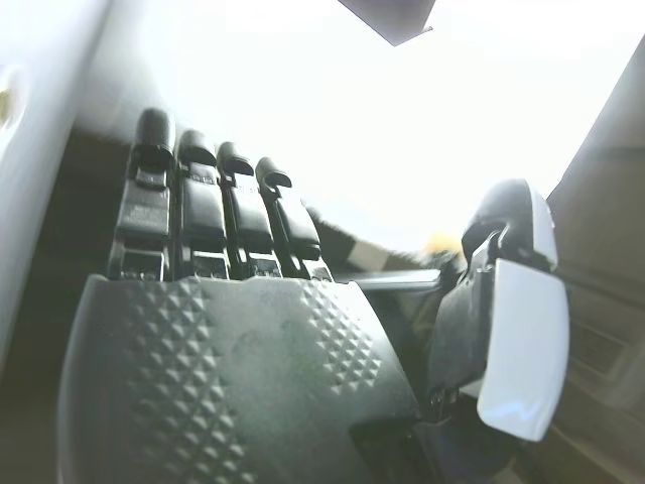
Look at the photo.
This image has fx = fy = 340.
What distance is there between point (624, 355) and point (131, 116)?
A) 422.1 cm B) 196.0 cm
B) 196.0 cm
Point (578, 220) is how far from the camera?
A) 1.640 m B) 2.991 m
A) 1.640 m
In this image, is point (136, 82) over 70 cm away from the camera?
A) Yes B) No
B) No
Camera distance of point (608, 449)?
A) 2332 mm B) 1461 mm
B) 1461 mm
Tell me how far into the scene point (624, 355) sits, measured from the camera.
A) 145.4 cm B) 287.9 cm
A) 145.4 cm
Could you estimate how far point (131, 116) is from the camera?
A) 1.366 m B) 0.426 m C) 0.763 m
B) 0.426 m
